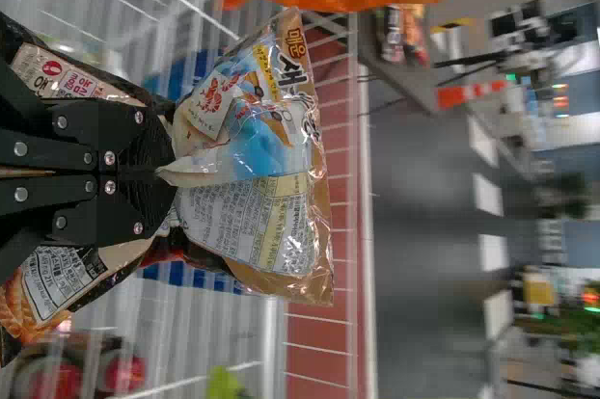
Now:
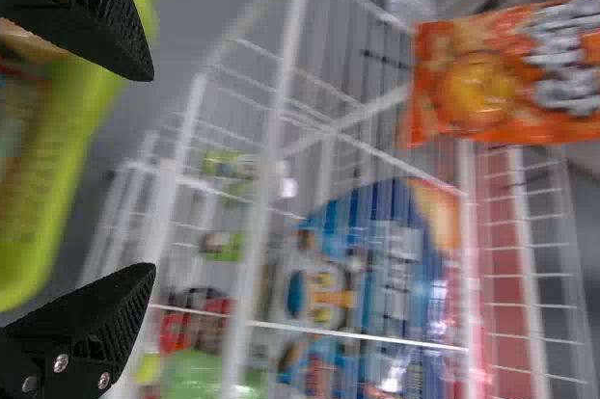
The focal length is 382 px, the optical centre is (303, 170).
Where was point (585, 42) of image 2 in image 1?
out of view
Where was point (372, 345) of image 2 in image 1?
hidden
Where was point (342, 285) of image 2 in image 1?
hidden
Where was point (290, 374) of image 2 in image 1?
hidden
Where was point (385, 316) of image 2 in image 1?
hidden
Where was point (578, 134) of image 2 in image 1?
[365, 0]
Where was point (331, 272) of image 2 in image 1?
hidden
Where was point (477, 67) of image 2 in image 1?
out of view
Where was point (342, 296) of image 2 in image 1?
hidden
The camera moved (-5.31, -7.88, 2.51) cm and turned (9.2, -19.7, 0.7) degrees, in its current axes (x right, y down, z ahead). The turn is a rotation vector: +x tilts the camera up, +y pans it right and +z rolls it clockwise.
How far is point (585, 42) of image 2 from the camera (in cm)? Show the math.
In image 1: out of view, so can't triangulate
Depth ≈ 32.2 cm
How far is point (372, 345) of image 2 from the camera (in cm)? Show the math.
In image 1: hidden, so can't triangulate
Depth ≈ 37.9 cm
